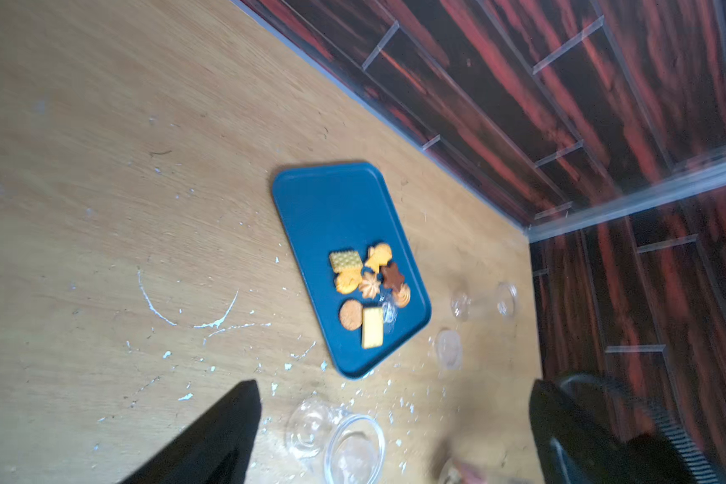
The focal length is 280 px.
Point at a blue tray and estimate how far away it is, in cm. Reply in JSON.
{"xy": [334, 203], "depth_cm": 47.1}
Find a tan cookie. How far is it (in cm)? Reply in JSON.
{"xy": [351, 315], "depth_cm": 42.6}
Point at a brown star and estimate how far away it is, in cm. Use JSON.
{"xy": [393, 278], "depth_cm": 48.6}
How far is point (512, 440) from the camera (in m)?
0.601
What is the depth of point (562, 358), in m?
0.754
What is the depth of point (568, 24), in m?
0.449
